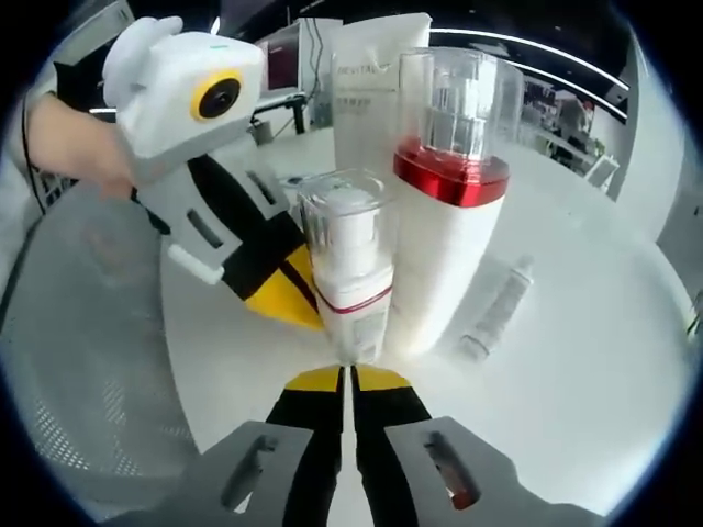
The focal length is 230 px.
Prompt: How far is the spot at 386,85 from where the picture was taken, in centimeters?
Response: I'd estimate 7.4 centimeters.

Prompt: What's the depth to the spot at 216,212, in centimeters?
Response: Approximately 10.7 centimeters.

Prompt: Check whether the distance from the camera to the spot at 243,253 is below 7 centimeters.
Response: no

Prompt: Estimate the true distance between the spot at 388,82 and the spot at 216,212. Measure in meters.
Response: My estimate is 0.103 meters.

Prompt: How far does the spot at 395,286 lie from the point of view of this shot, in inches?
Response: About 4.3 inches from the camera.

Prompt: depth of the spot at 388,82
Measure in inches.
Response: That's 2.9 inches.

